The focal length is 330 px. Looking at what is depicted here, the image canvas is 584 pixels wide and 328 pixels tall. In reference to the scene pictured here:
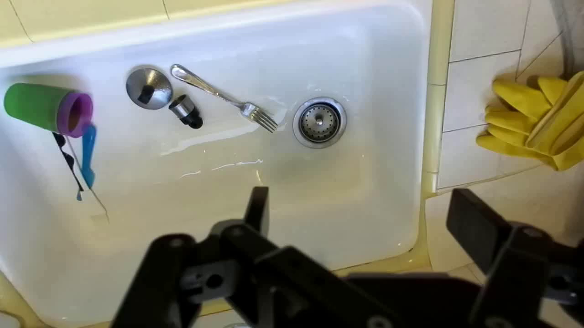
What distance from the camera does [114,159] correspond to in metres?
0.641

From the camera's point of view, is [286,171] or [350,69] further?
[286,171]

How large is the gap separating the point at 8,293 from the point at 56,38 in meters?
0.433

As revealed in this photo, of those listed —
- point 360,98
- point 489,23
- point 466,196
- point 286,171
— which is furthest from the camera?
point 286,171

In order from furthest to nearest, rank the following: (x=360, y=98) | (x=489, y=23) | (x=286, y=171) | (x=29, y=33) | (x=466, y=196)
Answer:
(x=286, y=171) → (x=360, y=98) → (x=489, y=23) → (x=29, y=33) → (x=466, y=196)

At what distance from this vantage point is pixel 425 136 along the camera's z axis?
1.868 feet

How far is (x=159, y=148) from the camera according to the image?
2.101 ft

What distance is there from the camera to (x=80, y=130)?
584 millimetres

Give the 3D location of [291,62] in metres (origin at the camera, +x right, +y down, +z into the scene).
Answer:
(-0.006, -0.181, 0.590)

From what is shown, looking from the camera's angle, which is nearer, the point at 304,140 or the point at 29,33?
the point at 29,33

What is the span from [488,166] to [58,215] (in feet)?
2.771

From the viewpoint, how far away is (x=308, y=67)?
1.962ft

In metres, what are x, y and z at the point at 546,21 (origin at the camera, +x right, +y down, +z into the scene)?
(0.409, -0.233, 0.543)

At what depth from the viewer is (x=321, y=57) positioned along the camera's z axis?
0.592m

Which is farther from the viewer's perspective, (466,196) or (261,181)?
(261,181)

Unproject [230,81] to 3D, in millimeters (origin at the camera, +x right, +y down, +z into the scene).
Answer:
(-114, -148, 592)

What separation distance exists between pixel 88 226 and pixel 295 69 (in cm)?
53.0

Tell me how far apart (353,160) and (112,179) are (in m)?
0.484

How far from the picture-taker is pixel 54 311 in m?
0.605

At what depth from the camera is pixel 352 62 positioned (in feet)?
1.973

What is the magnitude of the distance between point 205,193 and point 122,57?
0.292 metres

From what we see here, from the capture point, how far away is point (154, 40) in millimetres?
446

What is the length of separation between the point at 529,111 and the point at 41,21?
738 mm
